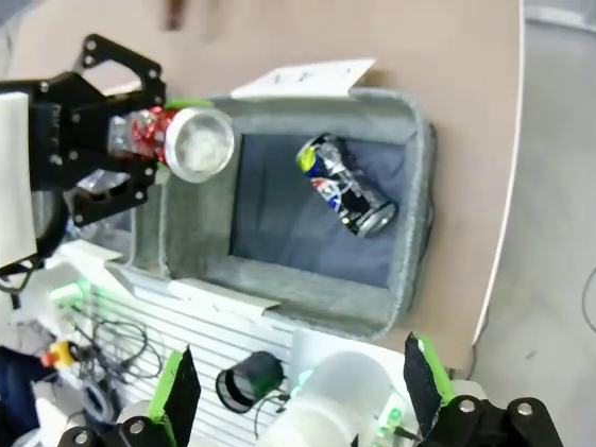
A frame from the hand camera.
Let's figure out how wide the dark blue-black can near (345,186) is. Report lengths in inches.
2.0 inches

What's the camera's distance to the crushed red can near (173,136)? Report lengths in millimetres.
223 millimetres

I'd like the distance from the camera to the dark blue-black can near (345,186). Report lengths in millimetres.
390 millimetres

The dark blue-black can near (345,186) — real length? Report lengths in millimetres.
119 millimetres

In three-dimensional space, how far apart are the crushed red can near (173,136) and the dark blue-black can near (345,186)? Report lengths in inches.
8.3 inches

